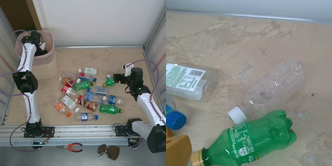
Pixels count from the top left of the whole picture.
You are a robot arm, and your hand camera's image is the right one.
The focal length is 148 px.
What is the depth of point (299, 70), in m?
0.279
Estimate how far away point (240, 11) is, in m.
0.555
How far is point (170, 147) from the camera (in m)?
0.076
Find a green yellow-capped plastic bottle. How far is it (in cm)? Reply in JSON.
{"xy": [253, 144], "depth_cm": 20.9}
